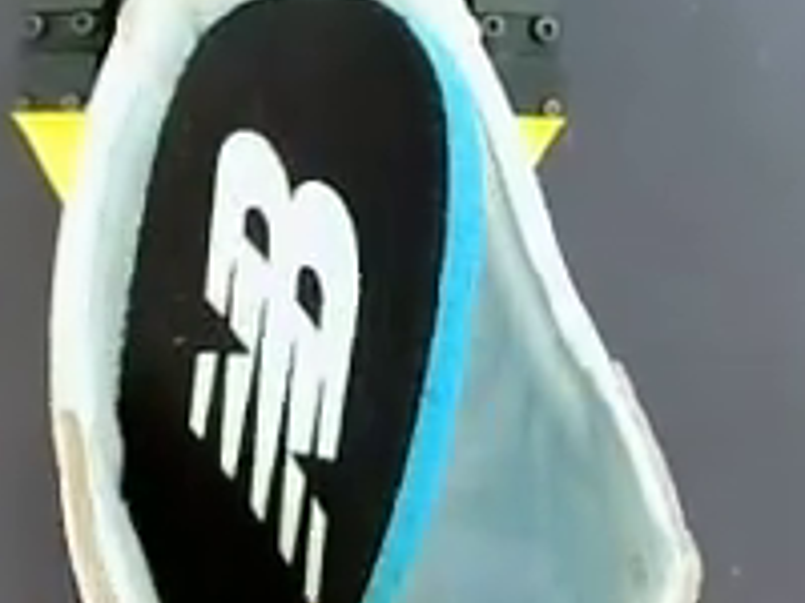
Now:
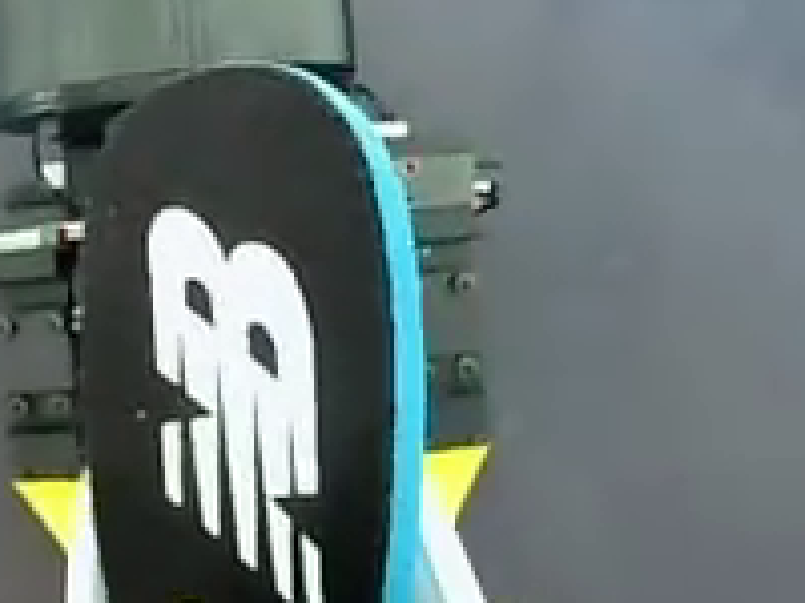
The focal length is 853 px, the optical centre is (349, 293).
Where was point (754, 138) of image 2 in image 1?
out of view
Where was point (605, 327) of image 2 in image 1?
[676, 81]
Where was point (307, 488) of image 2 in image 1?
moved
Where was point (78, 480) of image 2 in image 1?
[85, 115]
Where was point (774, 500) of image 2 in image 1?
out of view
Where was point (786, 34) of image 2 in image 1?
out of view
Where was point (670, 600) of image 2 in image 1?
[721, 381]
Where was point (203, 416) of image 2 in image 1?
moved
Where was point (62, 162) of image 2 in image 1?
out of view
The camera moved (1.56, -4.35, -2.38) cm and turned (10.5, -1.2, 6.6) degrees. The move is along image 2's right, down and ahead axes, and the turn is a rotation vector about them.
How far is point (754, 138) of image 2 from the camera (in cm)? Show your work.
Match in image 1: out of view, so can't triangulate
Estimated depth: about 31.2 cm
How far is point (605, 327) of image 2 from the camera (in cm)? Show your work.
Match in image 1: (676, 81)
Lens distortion: too large to triangulate
Estimated depth: about 27.7 cm
